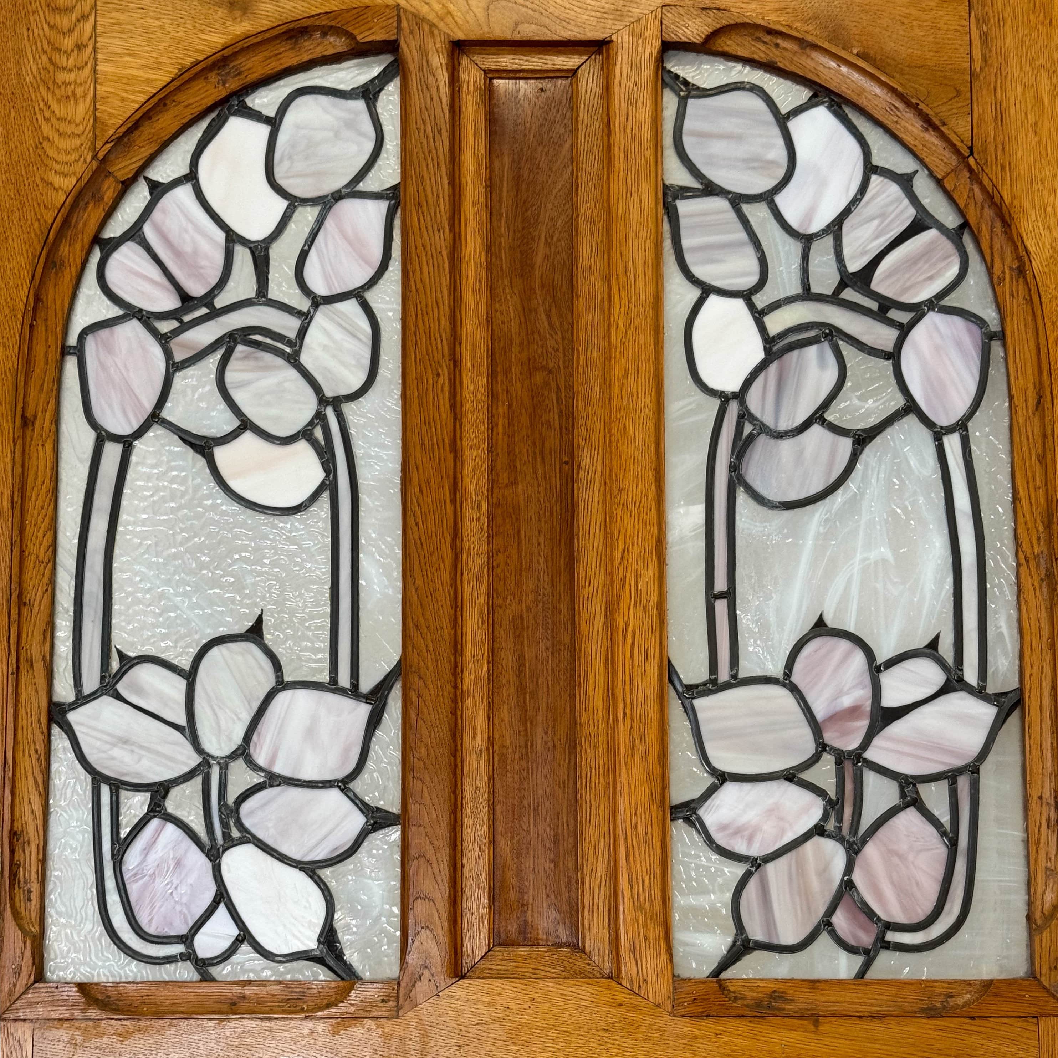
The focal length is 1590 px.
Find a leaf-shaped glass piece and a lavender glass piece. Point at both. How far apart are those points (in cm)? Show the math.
Leaf-shaped glass piece: at (935, 736), depth ≈ 110.6 cm
Lavender glass piece: at (234, 324), depth ≈ 113.0 cm
Offset across the image ≈ 57.1 cm
Depth offset = 113.0 - 110.6 = 2.4 cm
Straight-line distance = √(offset across the image² + depth offset²) = √(57.1² + 2.4²) = 57.2 cm
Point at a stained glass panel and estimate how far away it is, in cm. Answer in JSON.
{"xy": [835, 547], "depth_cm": 112.1}
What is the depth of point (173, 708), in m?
1.11
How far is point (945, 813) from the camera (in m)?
1.10
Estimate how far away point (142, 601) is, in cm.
111.6
